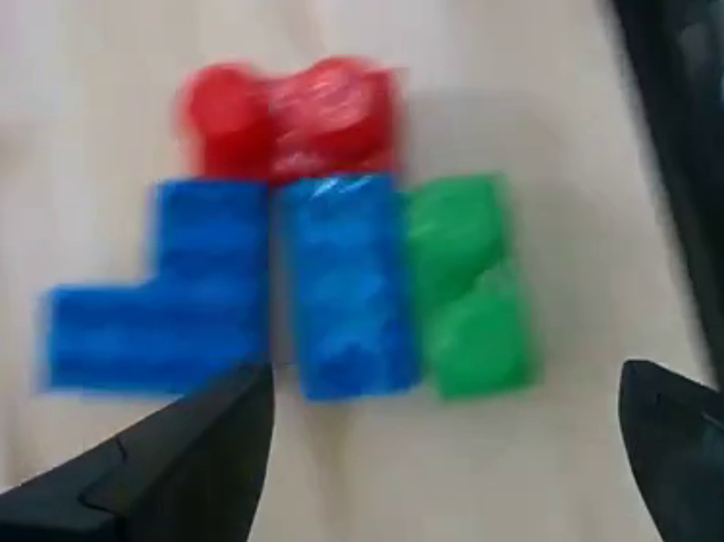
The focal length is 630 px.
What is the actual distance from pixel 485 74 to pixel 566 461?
125 mm

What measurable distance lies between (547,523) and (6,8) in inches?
9.70

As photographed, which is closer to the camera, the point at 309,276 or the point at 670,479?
the point at 670,479

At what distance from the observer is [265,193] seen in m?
0.187

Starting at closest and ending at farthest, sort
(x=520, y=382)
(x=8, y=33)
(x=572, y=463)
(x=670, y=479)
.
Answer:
1. (x=670, y=479)
2. (x=520, y=382)
3. (x=572, y=463)
4. (x=8, y=33)

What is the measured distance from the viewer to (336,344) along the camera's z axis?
0.170m

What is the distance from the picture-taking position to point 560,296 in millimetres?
192

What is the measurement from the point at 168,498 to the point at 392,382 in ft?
0.347

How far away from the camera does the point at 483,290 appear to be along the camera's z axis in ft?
0.538

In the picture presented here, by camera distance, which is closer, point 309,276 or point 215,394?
point 215,394

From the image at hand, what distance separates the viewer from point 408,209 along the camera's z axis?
0.173m

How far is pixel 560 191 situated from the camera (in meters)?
0.195

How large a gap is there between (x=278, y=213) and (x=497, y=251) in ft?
0.220

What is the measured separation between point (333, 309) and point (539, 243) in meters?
0.070

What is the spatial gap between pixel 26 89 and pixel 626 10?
0.200 m

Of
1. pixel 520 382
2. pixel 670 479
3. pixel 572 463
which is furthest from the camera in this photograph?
pixel 572 463

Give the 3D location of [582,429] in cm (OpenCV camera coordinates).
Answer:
(6.8, 4.9, 18.8)

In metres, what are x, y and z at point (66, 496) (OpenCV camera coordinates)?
(-0.029, 0.022, 0.062)

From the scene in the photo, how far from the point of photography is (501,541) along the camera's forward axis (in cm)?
18.7

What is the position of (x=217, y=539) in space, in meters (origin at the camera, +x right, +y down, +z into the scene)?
(-0.019, 0.035, 0.081)

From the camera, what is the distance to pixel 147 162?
0.210 meters

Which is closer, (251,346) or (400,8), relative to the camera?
(251,346)

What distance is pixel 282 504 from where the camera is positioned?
0.640 ft
